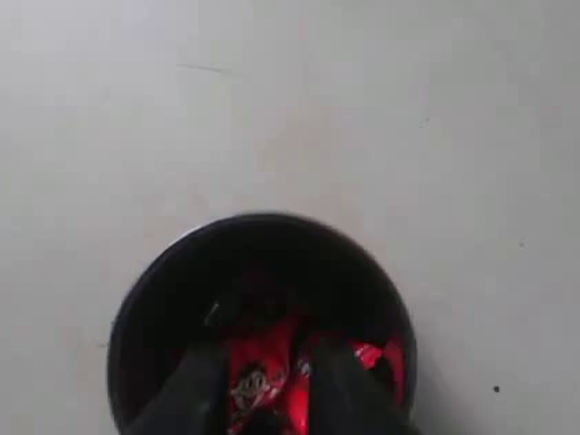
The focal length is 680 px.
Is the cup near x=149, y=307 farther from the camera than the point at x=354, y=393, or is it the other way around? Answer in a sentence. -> It's the cup near x=149, y=307.
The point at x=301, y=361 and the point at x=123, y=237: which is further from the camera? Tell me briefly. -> Looks like the point at x=123, y=237.
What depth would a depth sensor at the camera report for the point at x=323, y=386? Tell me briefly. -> 3.9 inches from the camera.
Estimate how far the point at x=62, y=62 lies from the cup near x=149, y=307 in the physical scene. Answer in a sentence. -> It's about 4.8 inches.
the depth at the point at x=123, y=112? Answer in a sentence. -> I'd say 9.3 inches.
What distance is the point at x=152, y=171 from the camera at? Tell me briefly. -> 9.2 inches.
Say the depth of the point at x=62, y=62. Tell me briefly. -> 9.4 inches, roughly.
